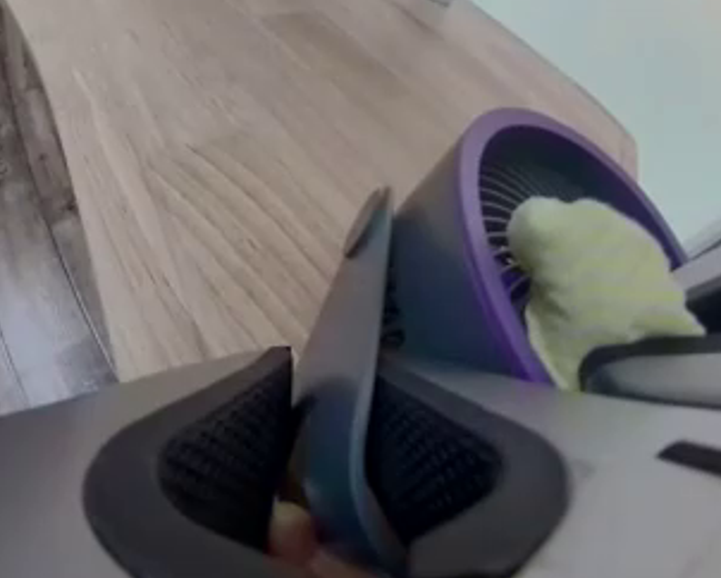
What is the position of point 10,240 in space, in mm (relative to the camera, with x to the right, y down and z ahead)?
(-852, -56, 663)

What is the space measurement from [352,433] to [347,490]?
0.017m

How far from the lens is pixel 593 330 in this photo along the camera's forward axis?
0.291 ft

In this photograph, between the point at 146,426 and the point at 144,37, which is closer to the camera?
the point at 146,426

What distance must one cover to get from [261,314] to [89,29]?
0.737 feet

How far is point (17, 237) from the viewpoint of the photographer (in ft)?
2.213

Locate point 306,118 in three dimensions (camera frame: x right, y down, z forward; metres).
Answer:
(-0.033, -0.107, 0.209)

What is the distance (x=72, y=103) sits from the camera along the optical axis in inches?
5.56

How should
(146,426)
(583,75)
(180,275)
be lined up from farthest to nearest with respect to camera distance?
(583,75) → (180,275) → (146,426)

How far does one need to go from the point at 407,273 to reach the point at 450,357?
0.030m

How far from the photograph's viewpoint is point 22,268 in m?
0.663

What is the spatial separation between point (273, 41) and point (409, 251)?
222 mm

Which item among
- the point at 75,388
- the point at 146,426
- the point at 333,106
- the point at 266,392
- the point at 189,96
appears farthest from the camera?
the point at 75,388

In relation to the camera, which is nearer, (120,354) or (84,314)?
(120,354)

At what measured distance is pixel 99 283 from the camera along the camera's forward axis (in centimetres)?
12.8

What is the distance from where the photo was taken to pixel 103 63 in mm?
157

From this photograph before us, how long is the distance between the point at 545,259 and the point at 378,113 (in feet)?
0.648

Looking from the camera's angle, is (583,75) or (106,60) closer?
(106,60)

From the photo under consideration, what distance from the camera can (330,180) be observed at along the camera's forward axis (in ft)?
0.650

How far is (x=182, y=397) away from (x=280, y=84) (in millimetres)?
209

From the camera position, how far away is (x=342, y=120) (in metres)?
0.223

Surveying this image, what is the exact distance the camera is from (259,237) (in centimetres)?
16.6

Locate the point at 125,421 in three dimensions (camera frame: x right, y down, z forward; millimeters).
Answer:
(-47, 31, 69)
